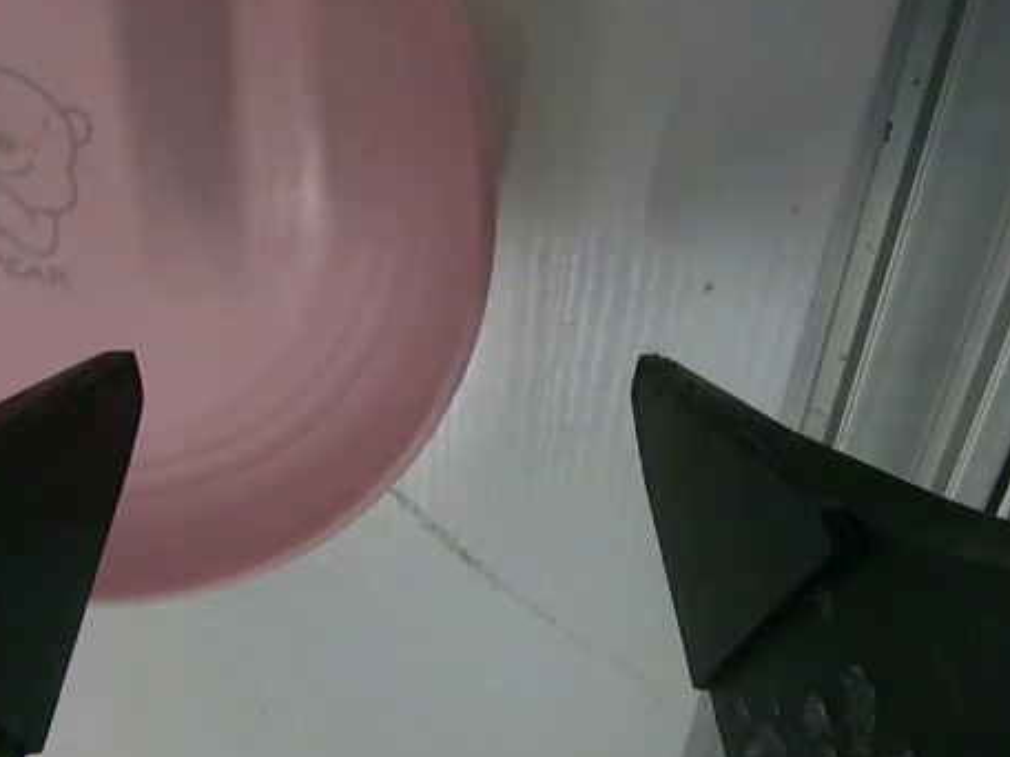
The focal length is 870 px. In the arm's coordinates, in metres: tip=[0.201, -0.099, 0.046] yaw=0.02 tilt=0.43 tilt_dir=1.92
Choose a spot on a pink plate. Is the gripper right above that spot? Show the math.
Pink plate: at (78, 40)
Where the gripper would land: (405, 307)
Gap right in the image ~ -0.062 m
Gap up in the image ~ 0.049 m
Image right, in the arm's axes = (cos(yaw), sin(yaw)) = (cos(0.02), sin(0.02)) = (1.000, 0.020)
Image up, in the arm's axes = (-sin(yaw), cos(yaw)) = (-0.020, 1.000)
Move = gap right * image right + gap up * image up = -0.062 * (1.000, 0.020) + 0.049 * (-0.020, 1.000) = (-0.063, 0.048) m
Target = tip + move = (0.201, -0.099) + (-0.063, 0.048) = (0.138, -0.051) m
Length of the move = sqrt((-0.063)**2 + 0.048**2) = 0.079 m
Lined up (within 0.02 m)? 0.079 >= 0.02, so no
